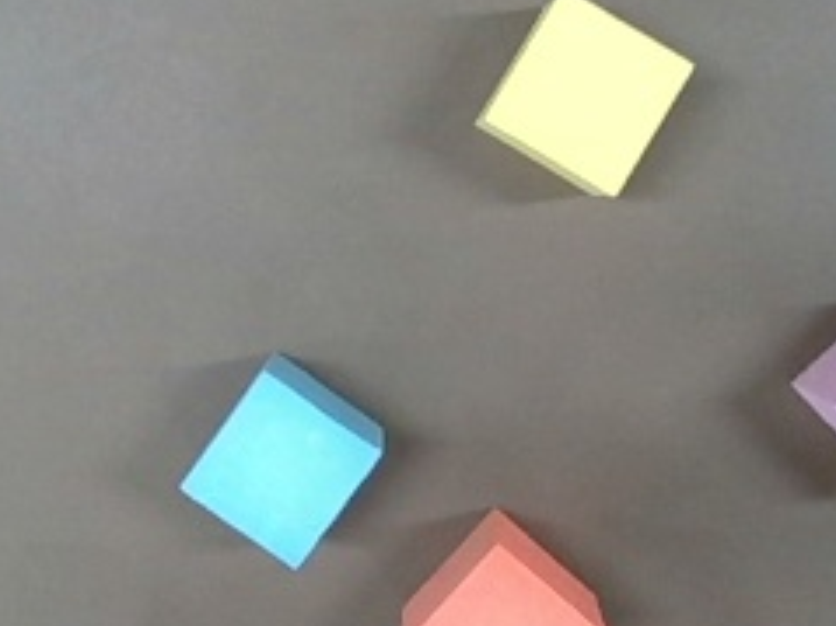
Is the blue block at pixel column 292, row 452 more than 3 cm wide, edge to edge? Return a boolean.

true

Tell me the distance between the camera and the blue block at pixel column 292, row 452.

55.2 cm

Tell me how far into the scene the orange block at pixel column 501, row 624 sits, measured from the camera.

55.2 cm

